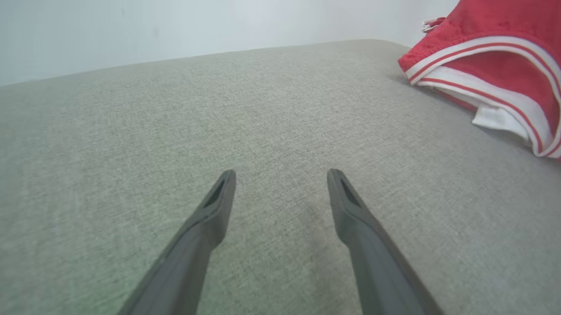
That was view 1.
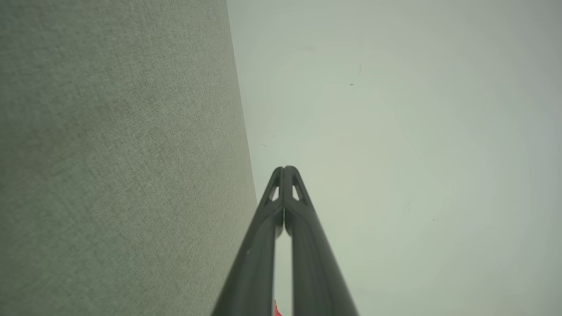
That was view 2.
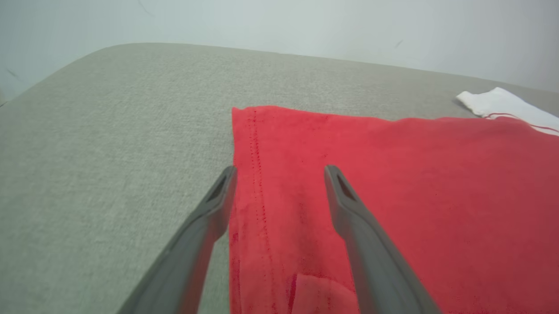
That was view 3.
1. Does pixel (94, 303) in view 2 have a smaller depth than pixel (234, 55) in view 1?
Yes
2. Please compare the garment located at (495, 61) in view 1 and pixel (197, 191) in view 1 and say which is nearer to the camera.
pixel (197, 191) in view 1
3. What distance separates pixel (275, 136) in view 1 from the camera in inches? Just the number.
6.7
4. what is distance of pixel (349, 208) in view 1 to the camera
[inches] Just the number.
3.3
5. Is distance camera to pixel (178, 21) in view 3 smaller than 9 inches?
No
